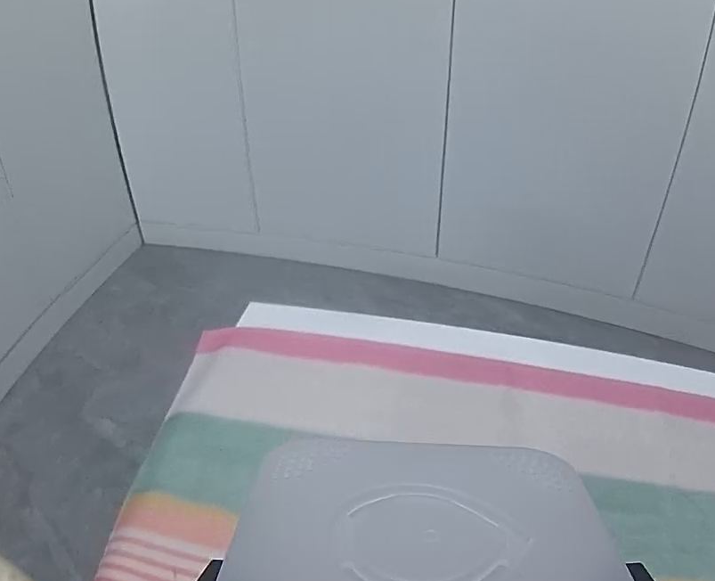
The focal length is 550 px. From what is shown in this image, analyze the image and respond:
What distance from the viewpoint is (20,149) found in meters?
1.086

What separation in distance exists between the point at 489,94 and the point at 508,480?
103.8 cm

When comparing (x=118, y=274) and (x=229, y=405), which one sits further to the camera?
(x=118, y=274)

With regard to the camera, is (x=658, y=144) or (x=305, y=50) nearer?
(x=658, y=144)

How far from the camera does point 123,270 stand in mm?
1499

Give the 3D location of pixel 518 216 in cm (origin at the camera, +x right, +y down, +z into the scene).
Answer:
(34.4, -17.0, 115.8)

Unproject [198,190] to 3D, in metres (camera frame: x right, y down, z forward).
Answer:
(-0.427, -0.283, 1.422)

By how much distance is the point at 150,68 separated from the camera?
1234 millimetres

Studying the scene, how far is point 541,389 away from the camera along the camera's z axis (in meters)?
0.458

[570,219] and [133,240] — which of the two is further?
[133,240]

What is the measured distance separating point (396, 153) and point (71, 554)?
102.9 centimetres

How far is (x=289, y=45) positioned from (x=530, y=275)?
0.753 meters

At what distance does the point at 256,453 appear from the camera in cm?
41.8

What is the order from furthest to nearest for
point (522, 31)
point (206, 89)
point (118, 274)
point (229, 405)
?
point (118, 274)
point (206, 89)
point (522, 31)
point (229, 405)

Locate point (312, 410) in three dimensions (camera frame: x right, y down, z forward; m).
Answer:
(-0.038, 0.100, 0.451)

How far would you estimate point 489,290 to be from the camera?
129.7 cm

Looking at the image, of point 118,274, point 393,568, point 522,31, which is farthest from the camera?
point 118,274

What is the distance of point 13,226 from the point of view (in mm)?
1113

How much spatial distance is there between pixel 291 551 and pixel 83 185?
4.807 ft

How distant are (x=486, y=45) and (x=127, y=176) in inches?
40.65

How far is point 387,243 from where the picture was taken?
1325 millimetres

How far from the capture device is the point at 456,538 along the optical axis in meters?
0.094

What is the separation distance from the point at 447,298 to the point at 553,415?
0.875 meters
